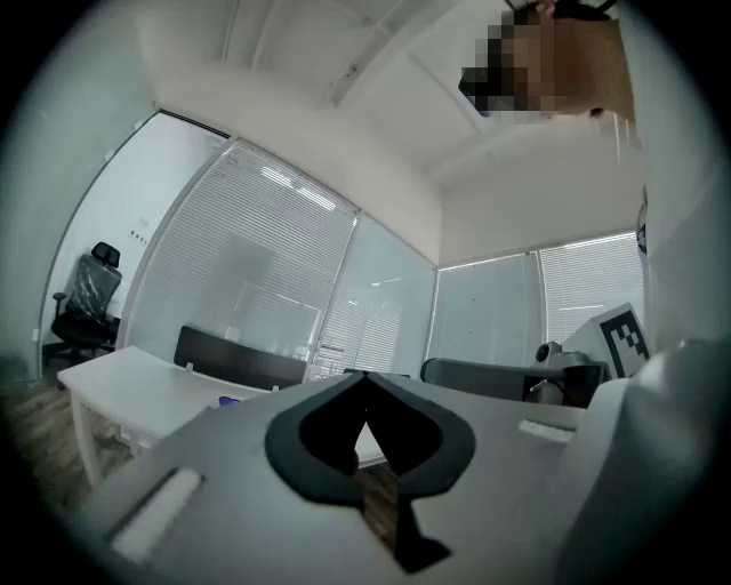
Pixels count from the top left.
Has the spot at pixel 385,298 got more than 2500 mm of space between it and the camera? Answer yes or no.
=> no
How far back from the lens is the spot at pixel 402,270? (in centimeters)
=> around 169.0 cm
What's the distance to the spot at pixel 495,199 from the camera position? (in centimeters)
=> around 166.3 cm
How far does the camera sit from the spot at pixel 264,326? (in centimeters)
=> around 95.7 cm
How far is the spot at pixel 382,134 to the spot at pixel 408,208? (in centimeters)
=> around 106.5 cm
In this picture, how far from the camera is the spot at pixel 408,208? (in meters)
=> around 1.829 m
